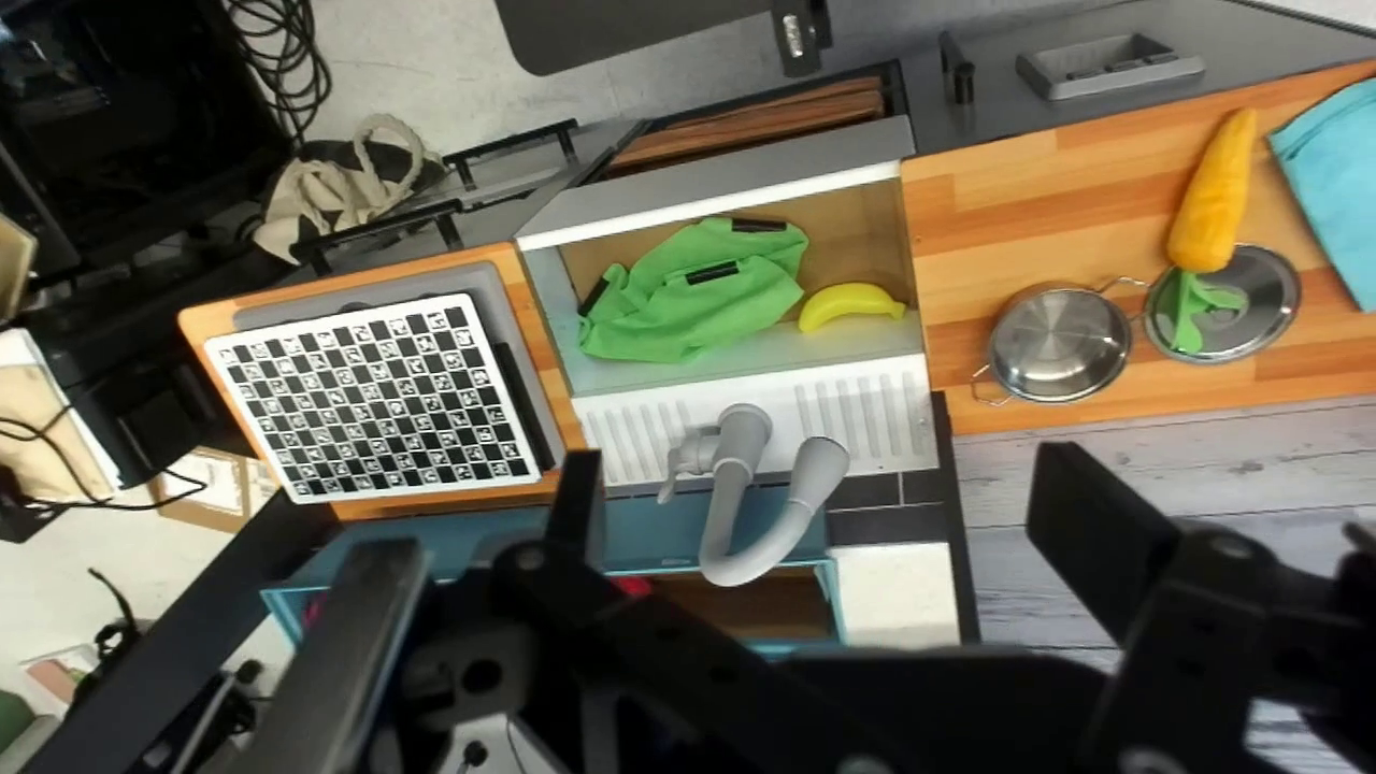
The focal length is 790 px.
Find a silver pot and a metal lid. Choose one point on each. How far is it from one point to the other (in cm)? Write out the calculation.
Silver pot: at (1062, 329), depth ≈ 61.1 cm
Metal lid: at (1240, 331), depth ≈ 58.3 cm
Gap across the image ≈ 11.8 cm
Depth gap = 61.1 - 58.3 = 2.8 cm
Distance = sqrt(gap across the image^2 + depth gap^2) = sqrt(11.8^2 + 2.8^2) = 12.1 cm
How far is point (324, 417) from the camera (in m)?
0.807
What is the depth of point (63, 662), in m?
2.673
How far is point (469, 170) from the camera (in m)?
1.176
